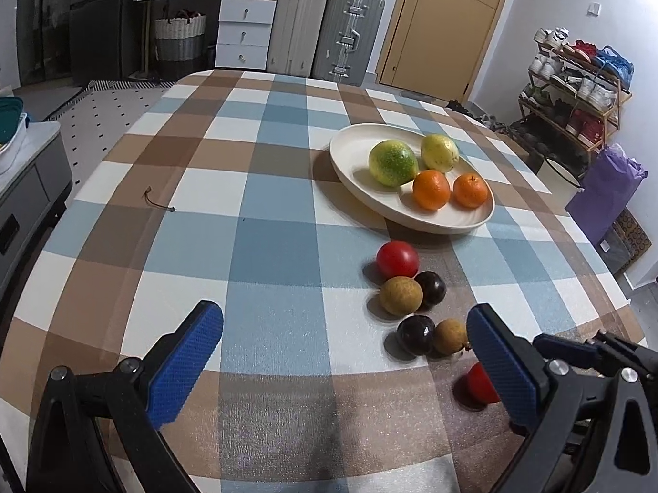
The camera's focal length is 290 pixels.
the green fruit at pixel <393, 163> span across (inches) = 1.9
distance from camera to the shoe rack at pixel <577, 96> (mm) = 1111
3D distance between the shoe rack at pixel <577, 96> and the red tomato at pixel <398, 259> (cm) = 166.9
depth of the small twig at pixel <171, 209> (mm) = 217
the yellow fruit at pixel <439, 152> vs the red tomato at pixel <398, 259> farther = yellow fruit
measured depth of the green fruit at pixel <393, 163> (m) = 0.282
